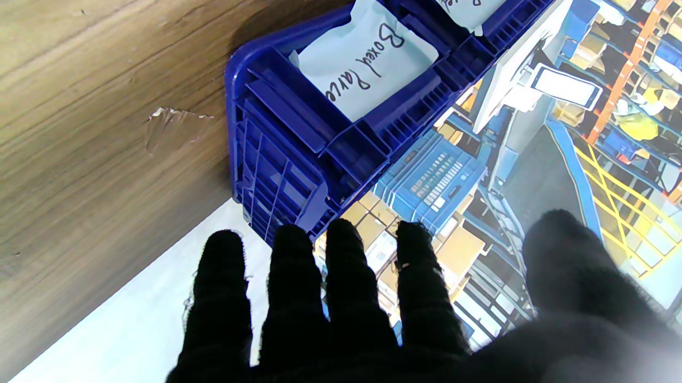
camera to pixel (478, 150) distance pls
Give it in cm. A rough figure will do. Approx. 60 centimeters
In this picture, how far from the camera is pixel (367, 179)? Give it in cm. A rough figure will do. Approx. 20 centimeters
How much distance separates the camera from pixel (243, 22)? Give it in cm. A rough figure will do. Approx. 21 centimeters
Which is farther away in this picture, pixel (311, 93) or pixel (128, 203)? Pixel (128, 203)
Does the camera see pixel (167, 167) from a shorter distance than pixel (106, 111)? No
